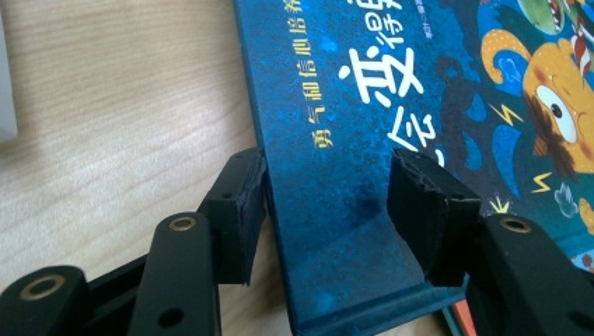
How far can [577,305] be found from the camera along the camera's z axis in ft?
0.15

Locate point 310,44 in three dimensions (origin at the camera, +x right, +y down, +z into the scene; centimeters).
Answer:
(0.6, -5.2, 12.7)

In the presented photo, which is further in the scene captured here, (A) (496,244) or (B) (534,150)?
(B) (534,150)

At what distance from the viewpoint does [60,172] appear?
10.3 cm

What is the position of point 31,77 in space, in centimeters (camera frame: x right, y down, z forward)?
(-9.4, -3.2, 10.7)

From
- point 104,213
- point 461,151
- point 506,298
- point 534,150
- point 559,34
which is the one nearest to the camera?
point 506,298

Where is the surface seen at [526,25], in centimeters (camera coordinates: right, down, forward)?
(14.2, -8.9, 18.8)

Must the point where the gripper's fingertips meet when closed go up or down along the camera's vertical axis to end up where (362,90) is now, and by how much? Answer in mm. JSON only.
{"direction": "up", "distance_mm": 35}

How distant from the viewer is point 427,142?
13.7 cm

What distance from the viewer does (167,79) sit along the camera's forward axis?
0.12 meters

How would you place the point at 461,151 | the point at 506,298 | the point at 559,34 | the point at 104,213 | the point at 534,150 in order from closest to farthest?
the point at 506,298, the point at 104,213, the point at 461,151, the point at 534,150, the point at 559,34

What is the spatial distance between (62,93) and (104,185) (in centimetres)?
3.8

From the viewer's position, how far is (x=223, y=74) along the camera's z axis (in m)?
0.13

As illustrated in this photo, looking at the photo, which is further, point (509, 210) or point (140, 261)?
point (509, 210)

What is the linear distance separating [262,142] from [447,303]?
3.47 inches

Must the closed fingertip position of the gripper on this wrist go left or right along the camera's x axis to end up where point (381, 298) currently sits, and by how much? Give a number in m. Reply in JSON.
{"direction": "right", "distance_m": 0.019}

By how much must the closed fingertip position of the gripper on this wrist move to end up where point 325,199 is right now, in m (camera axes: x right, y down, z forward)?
(0.000, 0.009, -0.005)

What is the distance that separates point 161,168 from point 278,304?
6.9 cm

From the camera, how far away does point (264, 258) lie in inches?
4.69

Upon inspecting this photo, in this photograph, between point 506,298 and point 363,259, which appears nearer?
point 506,298

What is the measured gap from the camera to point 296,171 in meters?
0.11

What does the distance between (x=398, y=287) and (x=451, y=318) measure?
0.112 feet

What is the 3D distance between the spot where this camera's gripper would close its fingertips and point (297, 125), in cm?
2.0

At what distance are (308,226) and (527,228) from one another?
59mm

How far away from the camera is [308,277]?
9.8cm

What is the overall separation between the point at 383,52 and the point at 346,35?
0.02 metres

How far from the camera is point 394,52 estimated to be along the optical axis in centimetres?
14.6
